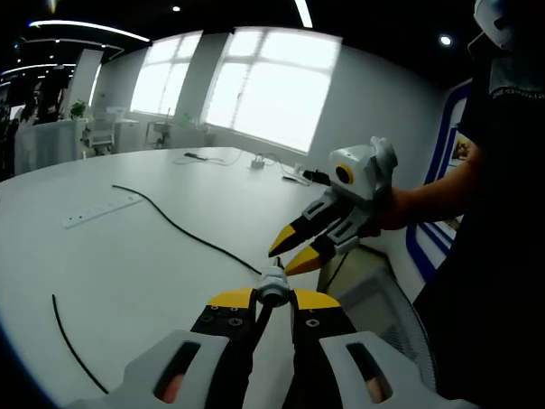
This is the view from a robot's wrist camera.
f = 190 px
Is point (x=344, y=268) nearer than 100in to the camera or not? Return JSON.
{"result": true}

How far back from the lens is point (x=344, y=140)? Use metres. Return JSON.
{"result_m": 2.190}

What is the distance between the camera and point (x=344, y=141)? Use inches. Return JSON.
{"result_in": 86.3}

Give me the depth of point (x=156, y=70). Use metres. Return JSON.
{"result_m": 2.842}

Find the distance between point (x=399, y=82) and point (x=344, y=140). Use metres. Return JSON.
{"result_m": 1.202}

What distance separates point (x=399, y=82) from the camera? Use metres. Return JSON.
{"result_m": 1.708}

